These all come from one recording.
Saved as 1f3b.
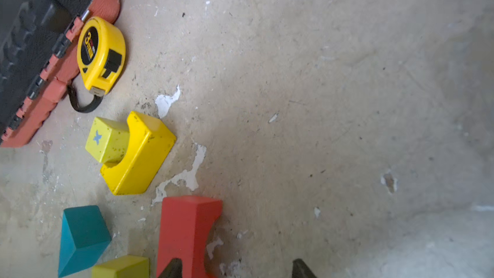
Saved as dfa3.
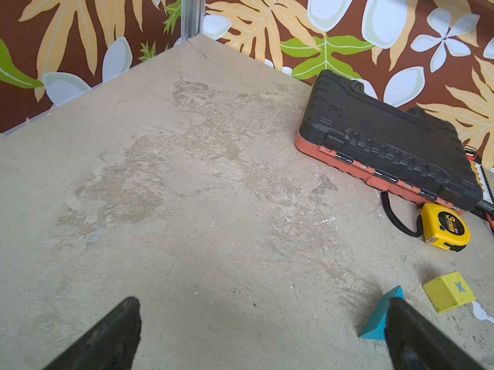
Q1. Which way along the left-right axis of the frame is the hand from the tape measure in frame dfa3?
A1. Left

